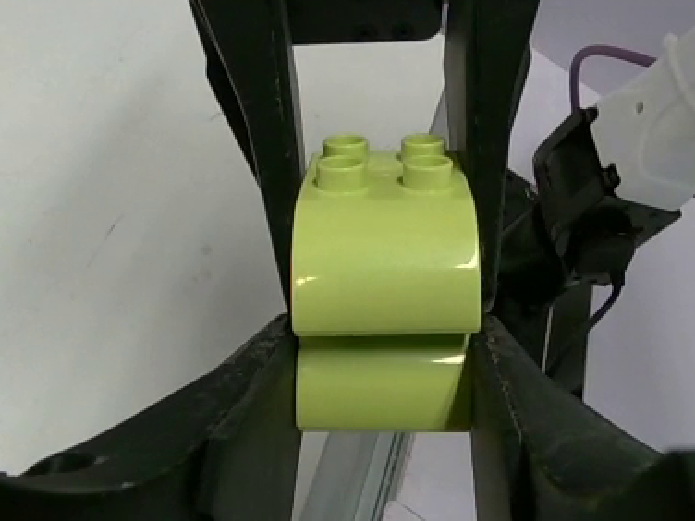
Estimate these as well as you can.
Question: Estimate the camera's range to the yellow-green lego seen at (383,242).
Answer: 12.4 centimeters or so.

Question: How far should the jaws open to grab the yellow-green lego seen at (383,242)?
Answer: It's about 3.1 centimeters across.

